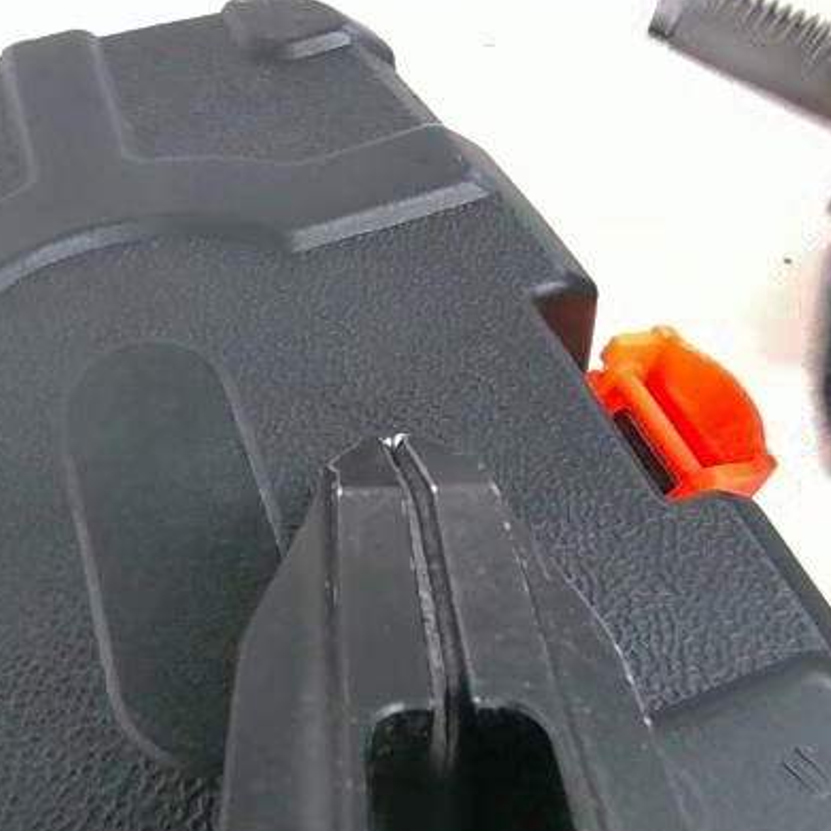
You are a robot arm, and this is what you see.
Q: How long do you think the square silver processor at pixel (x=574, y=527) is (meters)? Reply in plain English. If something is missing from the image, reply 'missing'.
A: missing
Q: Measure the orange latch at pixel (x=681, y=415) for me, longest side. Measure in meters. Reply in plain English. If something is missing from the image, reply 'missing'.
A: The estimate for the length of the orange latch at pixel (x=681, y=415) is 0.026 m.
